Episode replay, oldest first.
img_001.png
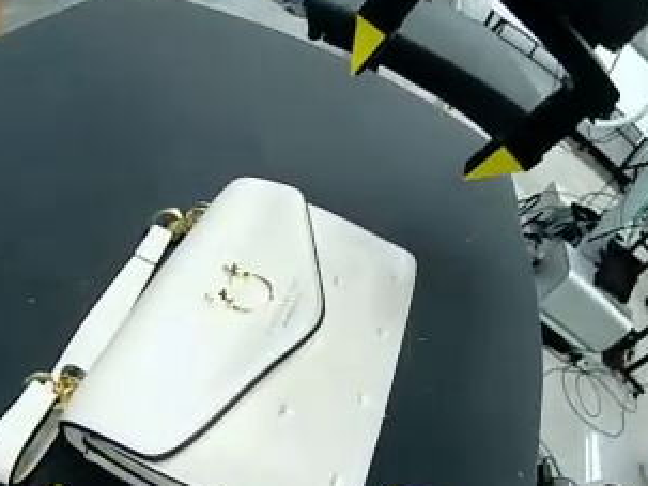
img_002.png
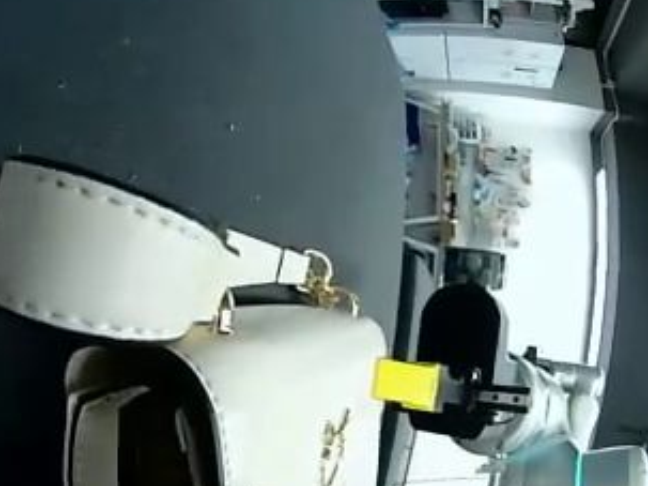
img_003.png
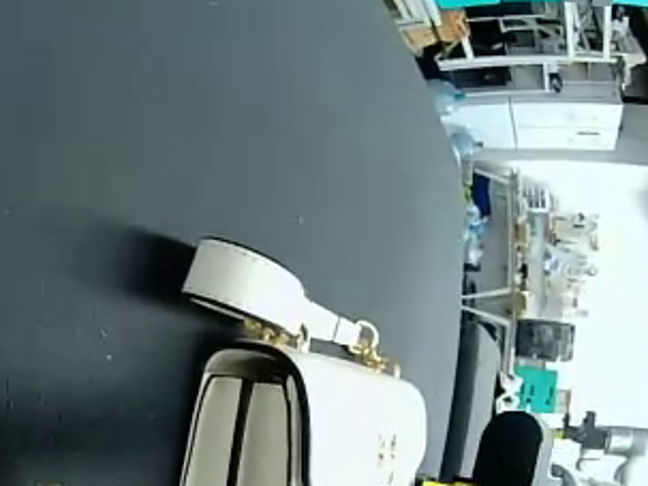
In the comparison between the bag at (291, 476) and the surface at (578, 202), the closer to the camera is the bag at (291, 476).
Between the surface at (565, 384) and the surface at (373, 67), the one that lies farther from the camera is the surface at (565, 384).
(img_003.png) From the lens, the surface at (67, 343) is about 4.8in away.
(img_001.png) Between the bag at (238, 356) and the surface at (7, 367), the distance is 5.3in.
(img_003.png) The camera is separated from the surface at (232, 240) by 8.0in.
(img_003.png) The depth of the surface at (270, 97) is 9.5in.
